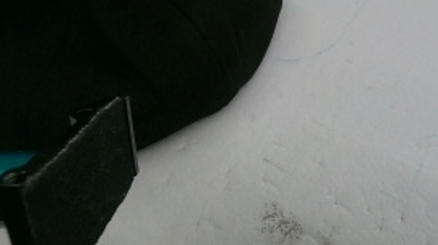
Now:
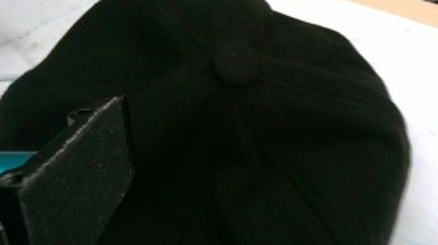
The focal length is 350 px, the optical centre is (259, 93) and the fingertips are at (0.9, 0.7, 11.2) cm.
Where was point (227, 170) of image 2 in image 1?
out of view
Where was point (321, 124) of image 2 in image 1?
out of view
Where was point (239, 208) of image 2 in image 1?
[111, 11]
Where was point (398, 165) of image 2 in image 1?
out of view
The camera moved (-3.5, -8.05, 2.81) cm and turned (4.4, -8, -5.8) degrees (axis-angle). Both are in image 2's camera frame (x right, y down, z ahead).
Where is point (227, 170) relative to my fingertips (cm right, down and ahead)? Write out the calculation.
In image 1: out of view, so can't triangulate
Depth ≈ 15.4 cm
Right of the camera = (x − centre x) × depth ÷ focal length = (227 − 259) × 15.4 ÷ 350 = -1.4 cm
Down from the camera = (y − centre y) × depth ÷ focal length = (170 − 93) × 15.4 ÷ 350 = 3.4 cm
From the fingertips = (right, down, depth) − fingertips = (-1.4, 3.4, 15.4) − (0.9, 0.7, 11.2) = (-2.3, 2.7, 4.2) cm
Would the fingertips close on that exact spot? no
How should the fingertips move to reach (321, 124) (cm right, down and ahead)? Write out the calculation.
In image 1: out of view, so can't triangulate
Depth ≈ 16.1 cm
Right of the camera = (x − centre x) × depth ÷ focal length = (321 − 259) × 16.1 ÷ 350 = 2.9 cm
Down from the camera = (y − centre y) × depth ÷ focal length = (124 − 93) × 16.1 ÷ 350 = 1.4 cm
From the fingertips = (right, down, depth) − fingertips = (2.9, 1.4, 16.1) − (0.9, 0.7, 11.2) = (2.0, 0.7, 4.9) cm
Would the fingertips close on that exact spot? no
